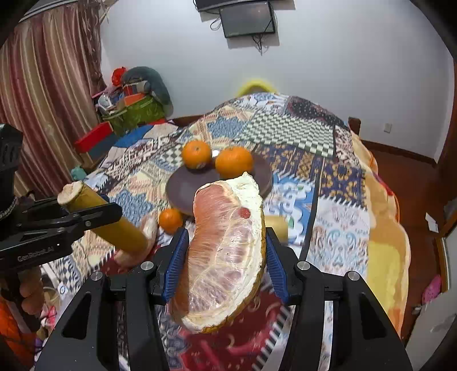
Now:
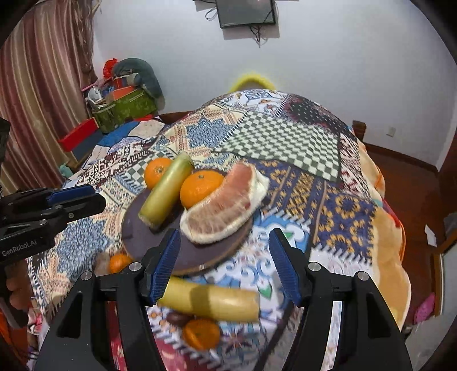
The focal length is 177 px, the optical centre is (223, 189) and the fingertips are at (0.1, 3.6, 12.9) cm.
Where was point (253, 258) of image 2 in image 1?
[276, 201]
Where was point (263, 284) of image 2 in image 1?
[286, 218]
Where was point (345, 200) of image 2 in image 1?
[339, 167]
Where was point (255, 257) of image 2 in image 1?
[278, 201]
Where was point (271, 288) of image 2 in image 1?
[293, 220]
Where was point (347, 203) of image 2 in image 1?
[341, 169]
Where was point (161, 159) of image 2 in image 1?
[196, 142]
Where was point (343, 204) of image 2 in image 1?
[338, 169]
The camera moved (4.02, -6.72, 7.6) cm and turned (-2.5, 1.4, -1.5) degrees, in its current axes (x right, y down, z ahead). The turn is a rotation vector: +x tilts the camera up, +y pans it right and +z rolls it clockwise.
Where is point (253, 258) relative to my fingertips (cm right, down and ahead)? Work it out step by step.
Match in image 1: (276, 201)
Lens distortion: too large to triangulate
Depth by eye ≈ 18.5 cm
Right of the camera ≈ 3.3 cm
Down from the camera ≈ 7.7 cm
Offset = (right, down, depth) − fingertips = (3.3, 7.7, 18.5) − (0.1, 3.6, 12.9) = (3.2, 4.1, 5.6) cm
Would closing now pinch that exact spot? no
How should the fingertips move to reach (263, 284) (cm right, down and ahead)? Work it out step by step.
Match in image 1: (286, 218)
Lens distortion: too large to triangulate
Depth by eye ≈ 16.1 cm
Right of the camera ≈ 4.2 cm
Down from the camera ≈ 9.9 cm
Offset = (right, down, depth) − fingertips = (4.2, 9.9, 16.1) − (0.1, 3.6, 12.9) = (4.1, 6.3, 3.2) cm
Would closing now pinch that exact spot? no
